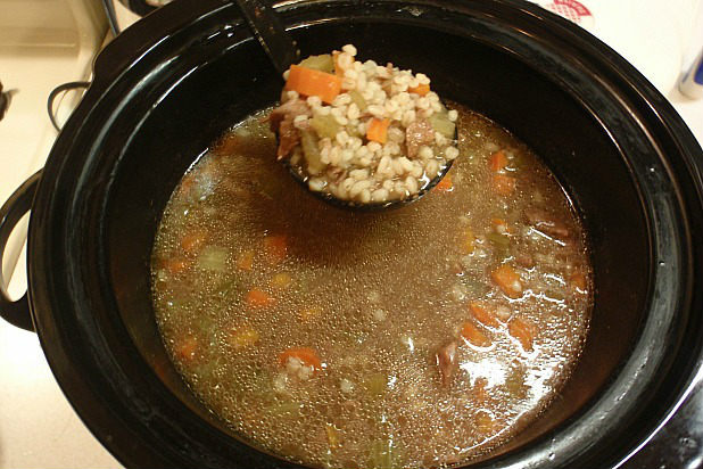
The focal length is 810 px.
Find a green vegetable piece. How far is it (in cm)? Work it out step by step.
Pixel: (311, 153)
Endpoints: (305, 131), (316, 174)
Apparent span = sqrt((316 - 305)^2 + (174 - 131)^2) = 44 px
Physical span ≈ 2.0 cm
Depth = focal length * physical span / apparent span = 810 * 2.0 / 44 = 36.8 cm
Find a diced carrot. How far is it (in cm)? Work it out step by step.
Pixel: (313, 83)
Endpoints: (288, 75), (340, 90)
Apparent span = sqrt((340 - 288)^2 + (90 - 75)^2) = 54 px
Physical span ≈ 2.5 cm
Depth = focal length * physical span / apparent span = 810 * 2.5 / 54 = 37.5 cm
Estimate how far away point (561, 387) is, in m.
0.373
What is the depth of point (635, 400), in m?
0.320
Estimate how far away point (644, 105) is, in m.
0.371
